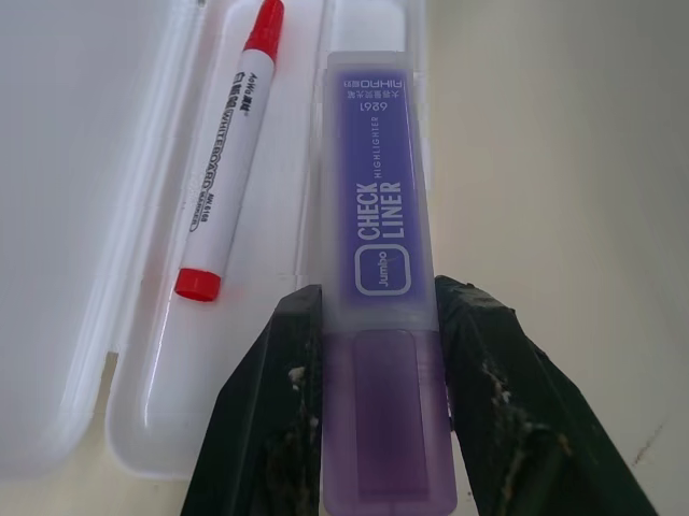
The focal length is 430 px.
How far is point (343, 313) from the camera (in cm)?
9.1
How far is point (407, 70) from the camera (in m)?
0.120
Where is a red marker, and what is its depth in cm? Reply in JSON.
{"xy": [216, 214], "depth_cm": 13.8}
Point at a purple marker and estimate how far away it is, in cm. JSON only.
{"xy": [385, 421], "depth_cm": 8.3}
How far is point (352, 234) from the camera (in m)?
0.098
